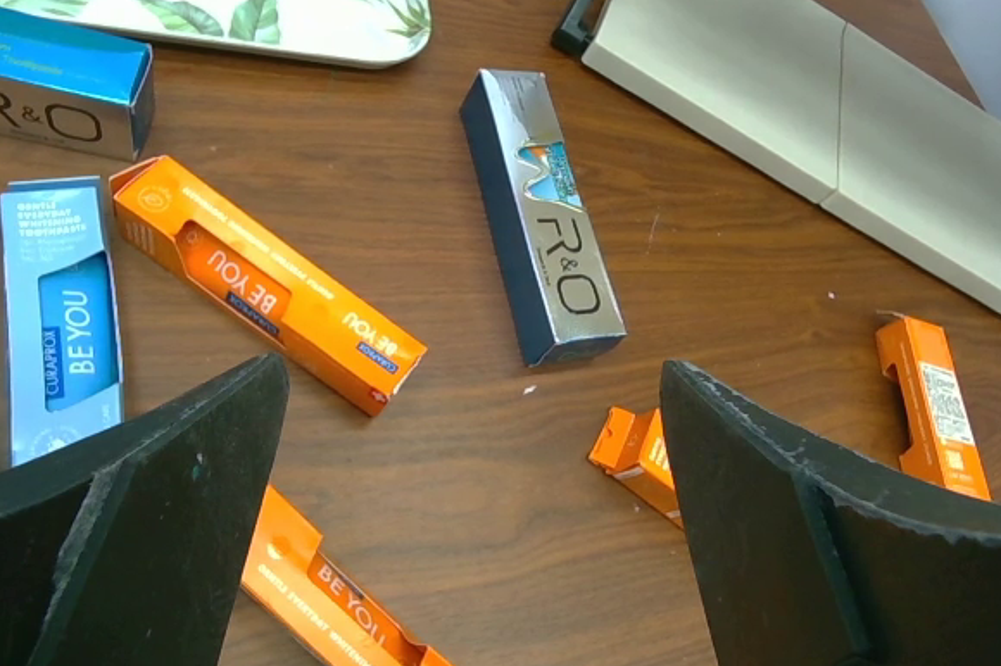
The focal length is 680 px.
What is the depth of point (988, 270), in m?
0.567
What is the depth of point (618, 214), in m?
0.471
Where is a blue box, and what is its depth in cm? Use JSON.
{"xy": [26, 76], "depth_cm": 30.5}
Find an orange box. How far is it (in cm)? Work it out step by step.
Pixel: (169, 213)
Edges: (116, 174), (399, 384)
Span in pixels = √((399 − 116)² + (384 − 174)²) = 352 px
Actual span ≈ 16.5 cm
Depth = focal length × actual span ÷ span in pixels = 680 × 16.5 ÷ 352 = 31.9 cm
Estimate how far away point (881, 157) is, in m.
0.583
